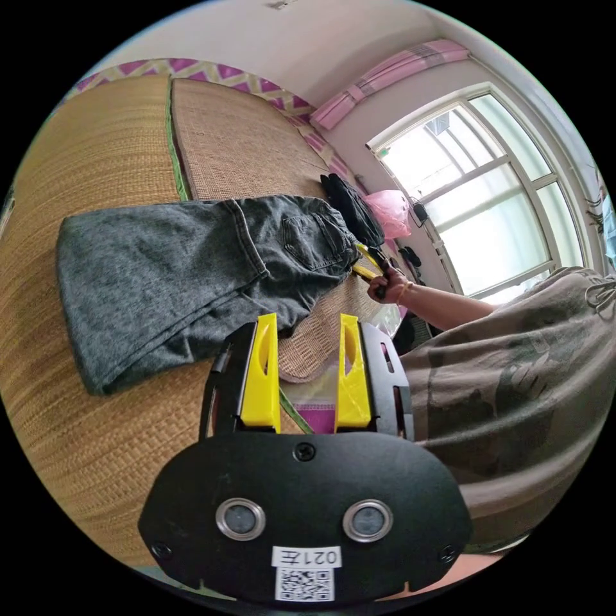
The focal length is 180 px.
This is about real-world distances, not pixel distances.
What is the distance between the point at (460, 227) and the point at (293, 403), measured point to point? about 2.06 m
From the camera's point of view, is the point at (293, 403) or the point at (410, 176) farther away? the point at (410, 176)
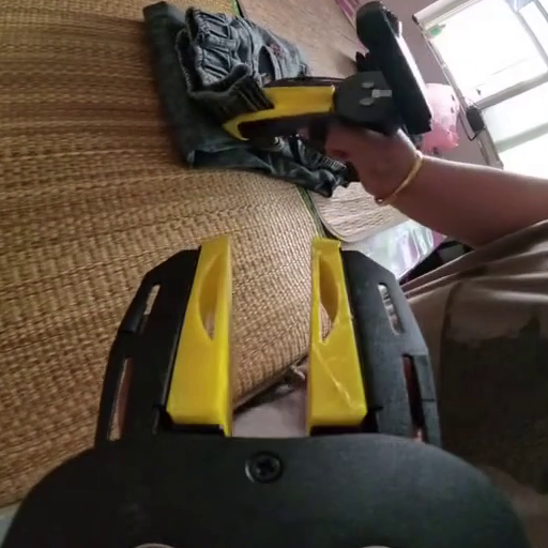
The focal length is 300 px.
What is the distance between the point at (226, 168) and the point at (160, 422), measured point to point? about 0.37 m
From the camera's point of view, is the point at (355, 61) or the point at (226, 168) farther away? the point at (355, 61)
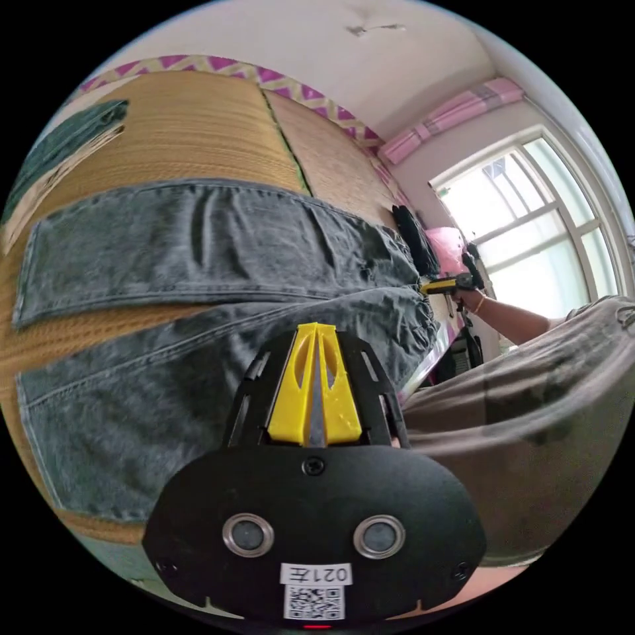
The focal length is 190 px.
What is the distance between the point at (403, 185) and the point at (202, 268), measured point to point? about 2.37 m
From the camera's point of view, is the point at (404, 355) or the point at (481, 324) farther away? the point at (481, 324)
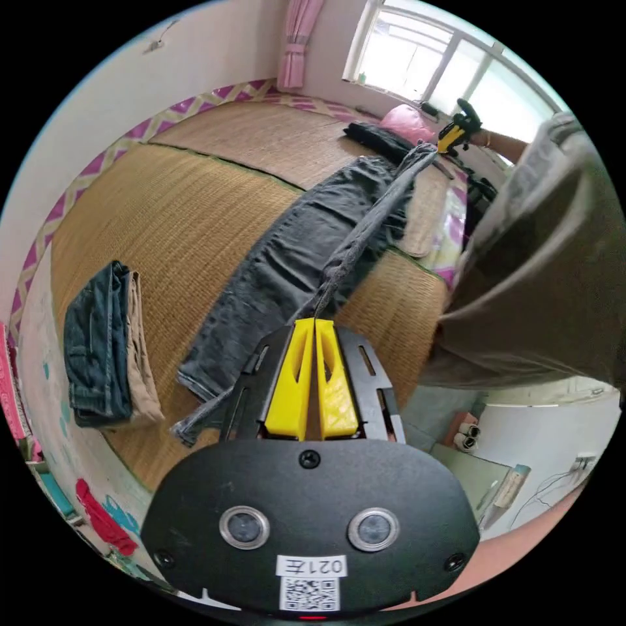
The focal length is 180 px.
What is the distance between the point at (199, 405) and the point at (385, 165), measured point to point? about 1.12 m
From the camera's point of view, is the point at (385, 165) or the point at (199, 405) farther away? the point at (385, 165)
